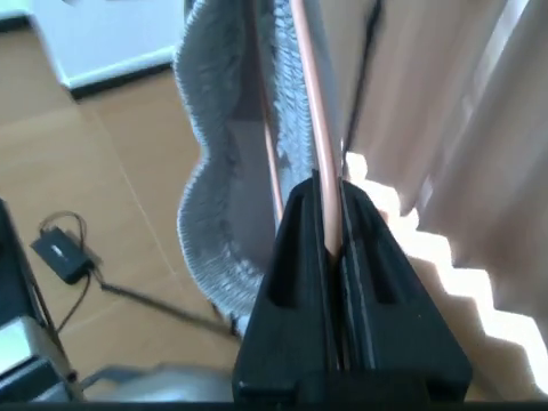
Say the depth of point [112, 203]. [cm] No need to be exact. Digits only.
139
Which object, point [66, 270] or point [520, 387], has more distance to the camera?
point [66, 270]
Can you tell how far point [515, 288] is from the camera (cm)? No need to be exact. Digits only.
98
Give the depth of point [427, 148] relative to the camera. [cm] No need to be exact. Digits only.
99
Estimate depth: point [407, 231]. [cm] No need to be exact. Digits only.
123
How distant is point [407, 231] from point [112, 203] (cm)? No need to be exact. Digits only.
105
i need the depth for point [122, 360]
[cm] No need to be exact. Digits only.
107
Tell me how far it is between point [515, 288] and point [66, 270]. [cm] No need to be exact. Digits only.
132
